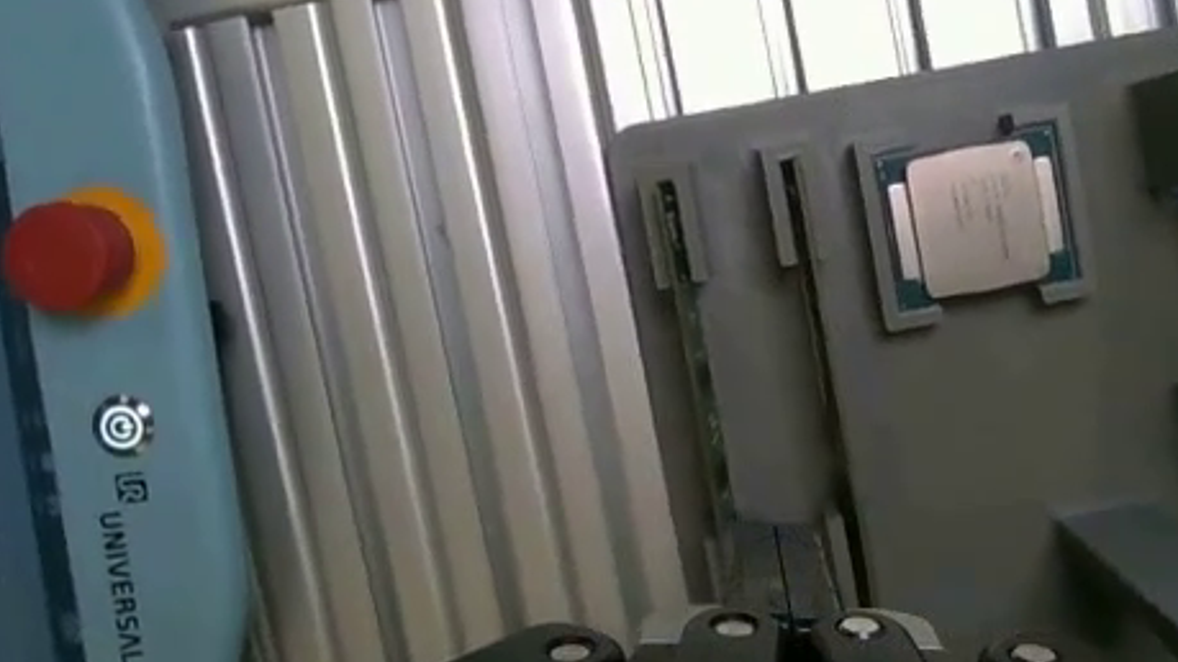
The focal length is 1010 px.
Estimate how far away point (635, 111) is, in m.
0.32
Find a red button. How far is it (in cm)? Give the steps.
Pixel: (68, 252)
Edge pixels: (69, 203), (69, 314)
Apparent size = 314 - 203 = 111 px
Real size: about 2.9 cm
Depth = focal length * real size / apparent size = 1010 * 2.9 / 111 = 26.4 cm
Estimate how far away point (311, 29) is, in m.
0.32
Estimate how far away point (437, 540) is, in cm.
32.5
